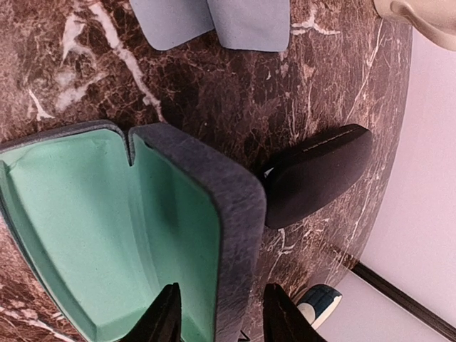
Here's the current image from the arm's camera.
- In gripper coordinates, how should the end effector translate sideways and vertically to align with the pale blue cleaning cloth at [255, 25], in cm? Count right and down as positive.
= 1.9, -11.1
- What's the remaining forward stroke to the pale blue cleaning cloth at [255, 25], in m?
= 0.089
